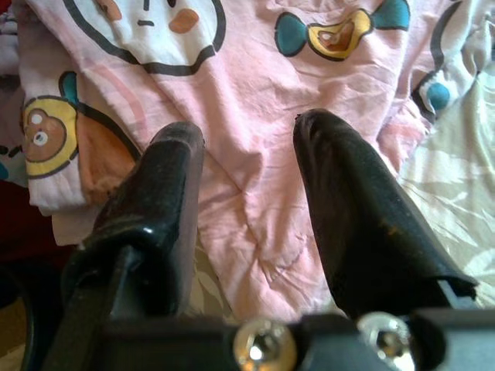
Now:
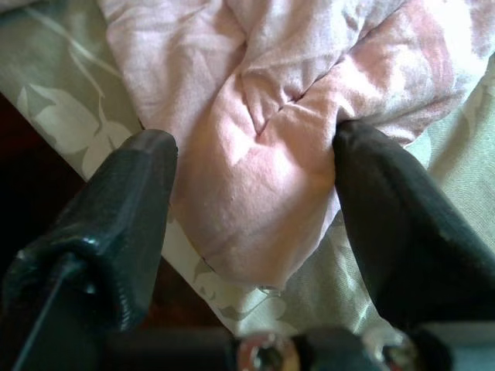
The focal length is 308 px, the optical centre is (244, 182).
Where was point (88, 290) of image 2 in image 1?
on the gripper
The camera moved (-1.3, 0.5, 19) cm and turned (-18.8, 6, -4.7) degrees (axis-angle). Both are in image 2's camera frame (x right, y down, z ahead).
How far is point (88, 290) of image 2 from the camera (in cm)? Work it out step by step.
Same point in image 1: it moves with the camera, so can't triangulate
Depth by eye: about 5.7 cm
